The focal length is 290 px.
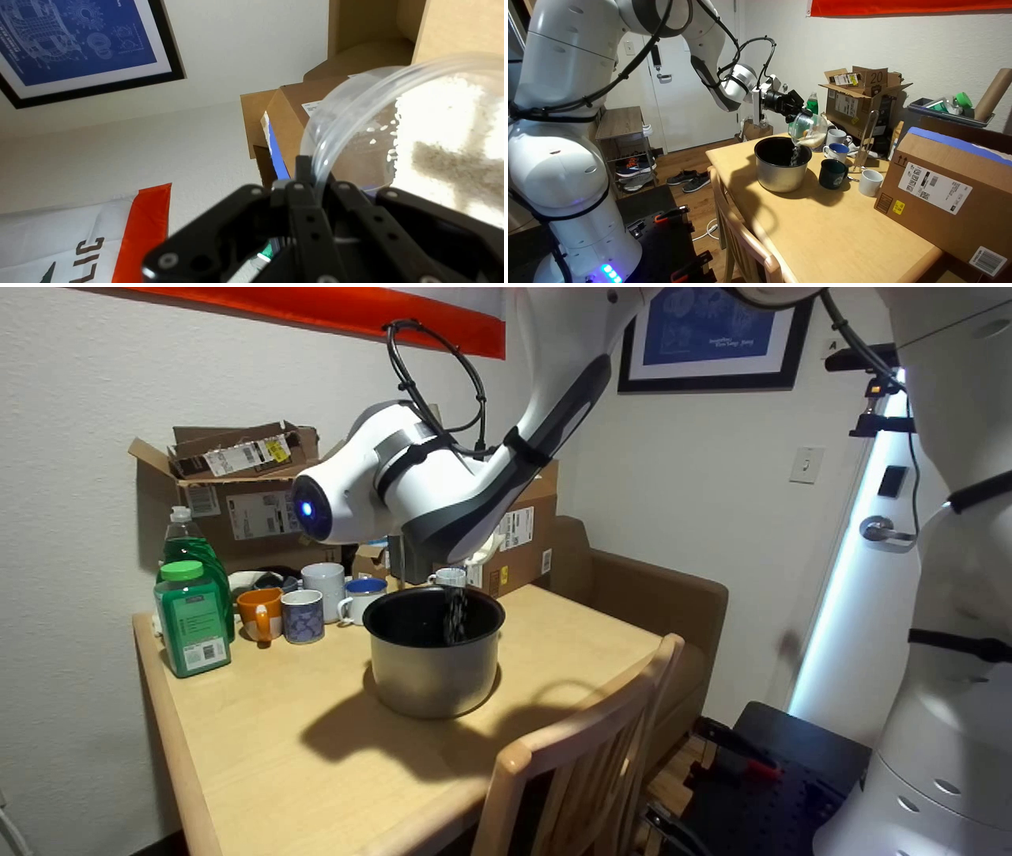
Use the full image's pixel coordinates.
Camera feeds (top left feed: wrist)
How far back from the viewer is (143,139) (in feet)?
4.075

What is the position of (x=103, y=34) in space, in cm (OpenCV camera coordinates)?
(-60.2, -43.3, 115.8)

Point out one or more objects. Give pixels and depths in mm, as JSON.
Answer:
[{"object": "wall", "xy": [244, 47], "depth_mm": 1284}, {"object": "bowl", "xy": [350, 121], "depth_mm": 138}]

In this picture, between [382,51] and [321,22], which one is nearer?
[382,51]

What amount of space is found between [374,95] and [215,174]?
930 mm

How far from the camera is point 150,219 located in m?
0.910

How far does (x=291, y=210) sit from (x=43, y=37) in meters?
1.396

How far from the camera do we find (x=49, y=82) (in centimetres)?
122.9

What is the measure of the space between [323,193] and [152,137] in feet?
3.936

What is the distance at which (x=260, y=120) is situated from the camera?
79.1 centimetres

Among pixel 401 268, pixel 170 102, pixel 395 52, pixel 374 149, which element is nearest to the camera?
pixel 401 268

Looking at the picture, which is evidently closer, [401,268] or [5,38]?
[401,268]

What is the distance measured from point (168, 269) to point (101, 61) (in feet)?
4.405

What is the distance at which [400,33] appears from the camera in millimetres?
1163

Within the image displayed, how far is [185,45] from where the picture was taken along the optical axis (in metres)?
1.243

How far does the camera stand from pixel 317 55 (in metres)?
1.364

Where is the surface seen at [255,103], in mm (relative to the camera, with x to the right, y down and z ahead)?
(1, -101, 745)

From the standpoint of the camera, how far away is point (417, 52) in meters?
0.586
